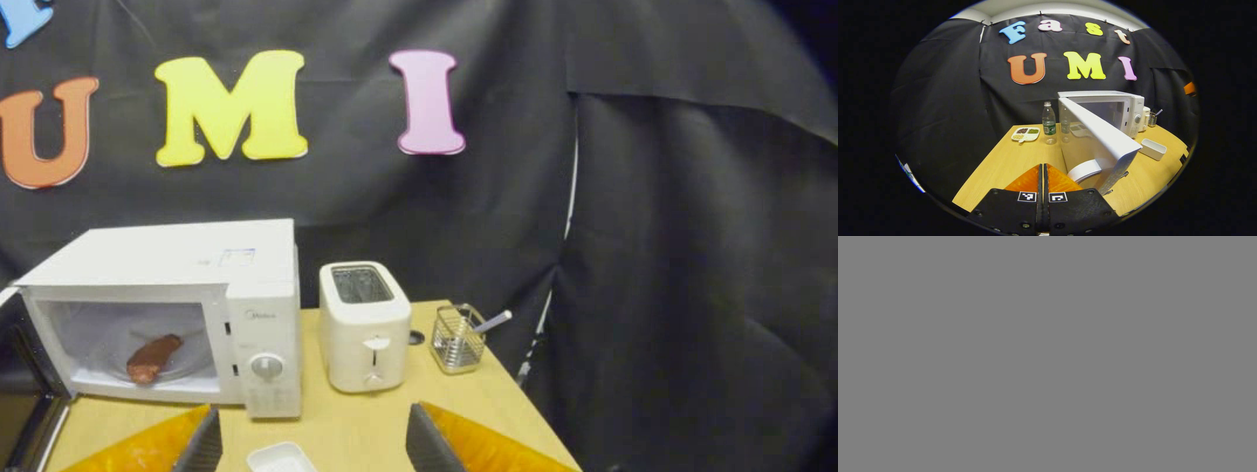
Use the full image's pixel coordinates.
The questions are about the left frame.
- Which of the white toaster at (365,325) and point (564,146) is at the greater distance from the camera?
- Point (564,146)
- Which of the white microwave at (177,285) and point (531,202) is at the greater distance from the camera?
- Point (531,202)
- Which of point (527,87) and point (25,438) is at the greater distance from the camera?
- Point (527,87)
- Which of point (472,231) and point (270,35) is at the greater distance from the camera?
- Point (472,231)
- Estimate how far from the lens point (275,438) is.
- 433 millimeters
